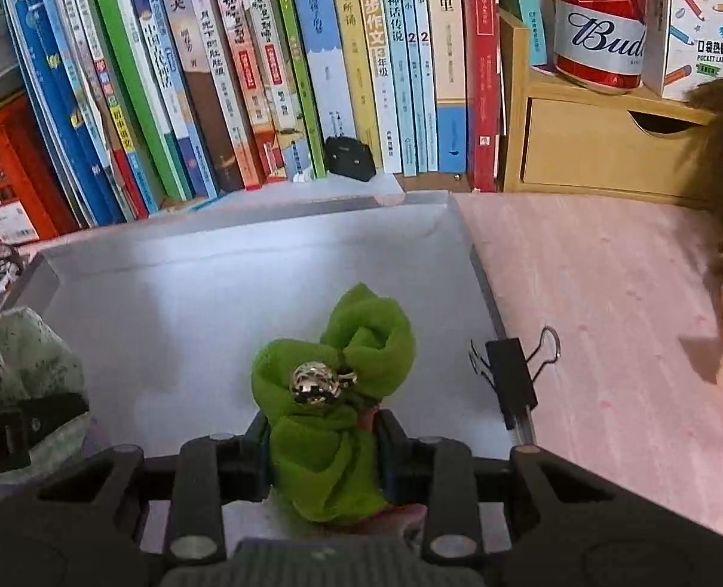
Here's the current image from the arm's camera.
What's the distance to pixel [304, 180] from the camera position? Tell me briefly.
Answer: Somewhere near 14.1 inches.
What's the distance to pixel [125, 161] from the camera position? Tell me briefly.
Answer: Somewhere near 12.4 inches.
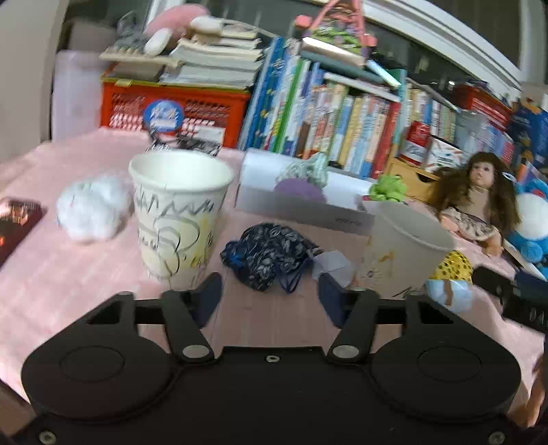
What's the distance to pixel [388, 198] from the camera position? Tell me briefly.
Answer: Somewhere near 14.8 inches.
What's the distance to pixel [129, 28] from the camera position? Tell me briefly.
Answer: Somewhere near 18.0 inches.
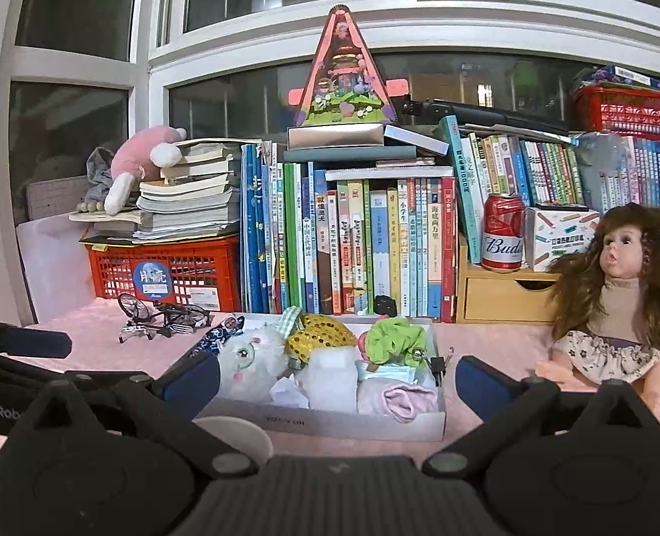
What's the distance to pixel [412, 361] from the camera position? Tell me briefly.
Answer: Somewhere near 15.6 inches.
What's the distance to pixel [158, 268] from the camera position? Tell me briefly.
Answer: Somewhere near 25.7 inches.
